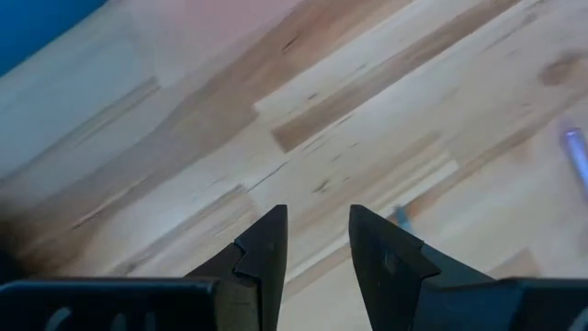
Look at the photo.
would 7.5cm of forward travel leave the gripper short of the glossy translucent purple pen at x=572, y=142 yep
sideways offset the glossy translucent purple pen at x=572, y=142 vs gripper 22.1cm to the right
